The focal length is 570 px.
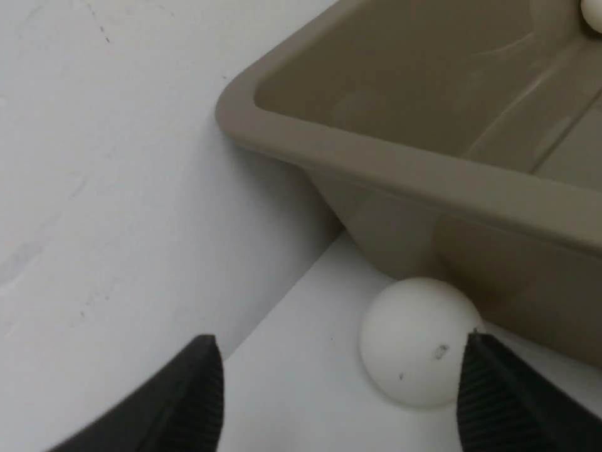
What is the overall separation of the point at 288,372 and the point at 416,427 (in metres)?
0.06

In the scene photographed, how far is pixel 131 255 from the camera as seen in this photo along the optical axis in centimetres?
19.3

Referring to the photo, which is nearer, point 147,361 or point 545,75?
point 147,361

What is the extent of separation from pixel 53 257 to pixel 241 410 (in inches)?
3.56

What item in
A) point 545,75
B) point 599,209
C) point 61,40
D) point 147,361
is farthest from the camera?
point 545,75

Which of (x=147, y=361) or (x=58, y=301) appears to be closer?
(x=58, y=301)

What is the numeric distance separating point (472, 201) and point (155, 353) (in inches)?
5.70

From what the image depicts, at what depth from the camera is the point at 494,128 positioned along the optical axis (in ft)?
0.95

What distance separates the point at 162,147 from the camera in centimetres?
19.1

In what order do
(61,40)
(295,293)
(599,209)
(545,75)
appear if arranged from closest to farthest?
(599,209)
(61,40)
(295,293)
(545,75)

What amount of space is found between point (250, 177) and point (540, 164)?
13.7 cm

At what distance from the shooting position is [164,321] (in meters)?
0.21

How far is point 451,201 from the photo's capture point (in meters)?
0.11

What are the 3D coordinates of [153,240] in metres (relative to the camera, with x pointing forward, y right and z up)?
(0.198, -0.051, -0.005)

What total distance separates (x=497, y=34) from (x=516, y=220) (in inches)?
8.15

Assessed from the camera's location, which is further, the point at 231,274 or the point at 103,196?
the point at 231,274

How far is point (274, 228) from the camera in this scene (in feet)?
0.80

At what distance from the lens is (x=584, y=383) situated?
174 millimetres

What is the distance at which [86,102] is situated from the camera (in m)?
0.17

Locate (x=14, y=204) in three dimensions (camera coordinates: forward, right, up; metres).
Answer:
(0.159, -0.078, 0.006)

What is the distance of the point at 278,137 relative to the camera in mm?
155

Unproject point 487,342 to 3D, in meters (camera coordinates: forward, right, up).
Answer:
(0.110, 0.037, -0.023)

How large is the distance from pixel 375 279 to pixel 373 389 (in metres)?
0.05
